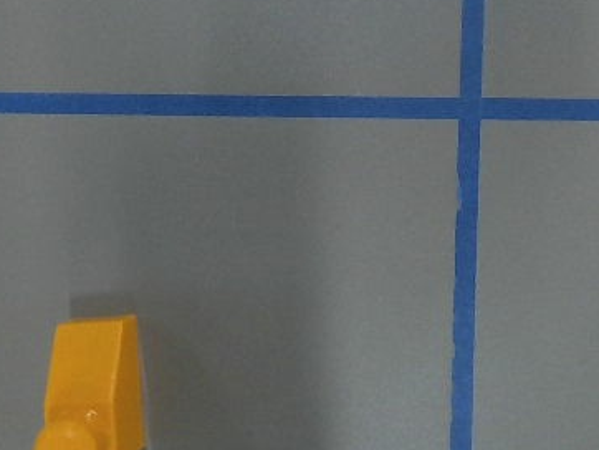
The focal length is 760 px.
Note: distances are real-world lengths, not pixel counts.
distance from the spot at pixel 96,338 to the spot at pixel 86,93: 115 millimeters
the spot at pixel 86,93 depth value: 364 millimeters
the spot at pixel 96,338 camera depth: 346 millimeters
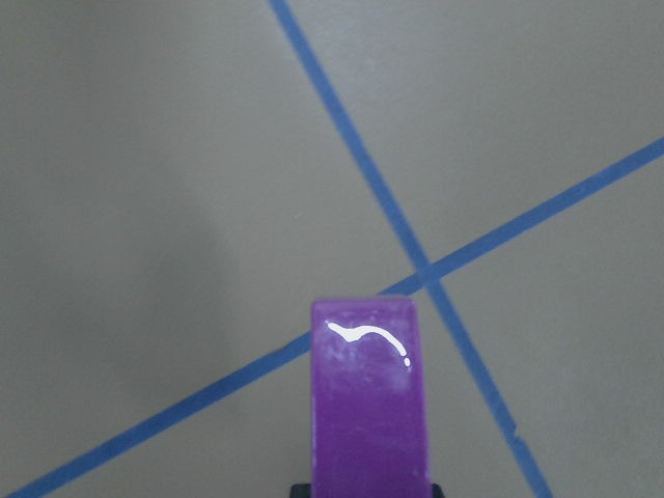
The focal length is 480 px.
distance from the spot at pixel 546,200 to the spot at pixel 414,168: 82 millimeters
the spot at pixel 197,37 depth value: 295 millimeters
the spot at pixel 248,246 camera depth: 282 millimeters
